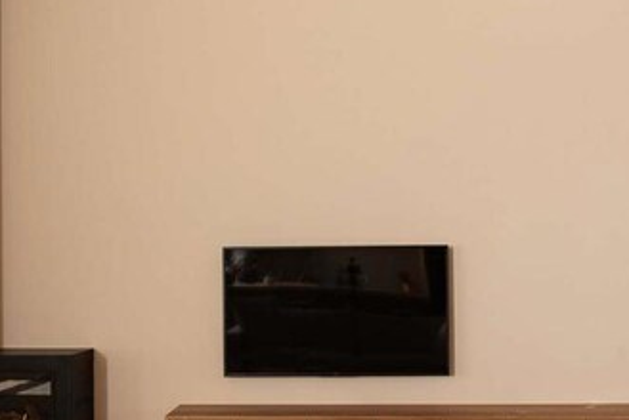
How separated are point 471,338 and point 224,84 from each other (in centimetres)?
192

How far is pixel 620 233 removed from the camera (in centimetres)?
509

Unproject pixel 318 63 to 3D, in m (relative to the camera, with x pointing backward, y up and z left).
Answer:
(-5.22, 0.79, -0.02)

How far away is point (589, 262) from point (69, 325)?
2.84 meters

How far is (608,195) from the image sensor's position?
510cm

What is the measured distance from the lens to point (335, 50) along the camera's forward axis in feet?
17.1

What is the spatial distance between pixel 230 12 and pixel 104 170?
1.10m

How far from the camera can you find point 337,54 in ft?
17.1

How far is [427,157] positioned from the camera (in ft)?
16.9

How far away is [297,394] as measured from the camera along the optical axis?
5121 mm

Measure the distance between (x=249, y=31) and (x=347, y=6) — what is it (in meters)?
0.54

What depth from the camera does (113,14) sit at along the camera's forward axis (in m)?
5.27

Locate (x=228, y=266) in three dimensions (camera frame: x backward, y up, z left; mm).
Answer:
(-5096, -303, 460)

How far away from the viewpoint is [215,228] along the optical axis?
5.19 m

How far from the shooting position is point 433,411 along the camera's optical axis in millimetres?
4860

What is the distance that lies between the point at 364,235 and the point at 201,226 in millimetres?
885

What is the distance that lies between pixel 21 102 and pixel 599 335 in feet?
11.1

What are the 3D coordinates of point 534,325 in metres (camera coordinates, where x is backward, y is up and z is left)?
(-5.08, -0.62, -1.19)
